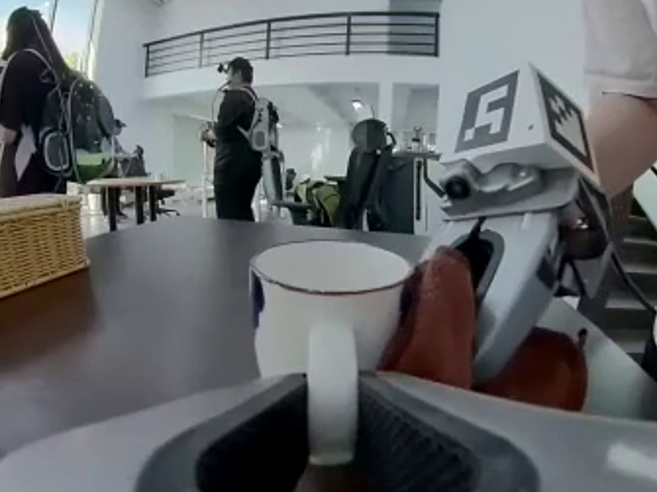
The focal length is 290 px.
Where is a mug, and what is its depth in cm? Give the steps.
Pixel: (328, 298)
Endpoints: (255, 332), (377, 363)
Apparent size = sqrt((377 - 255)^2 + (363 - 332)^2) = 126 px
Real size ≈ 5.4 cm
Depth = focal length * real size / apparent size = 290 * 5.4 / 126 = 12.4 cm
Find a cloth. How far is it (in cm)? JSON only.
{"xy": [440, 320], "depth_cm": 10.5}
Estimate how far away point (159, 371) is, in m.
0.18
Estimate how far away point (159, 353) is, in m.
0.20
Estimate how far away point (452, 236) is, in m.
0.20
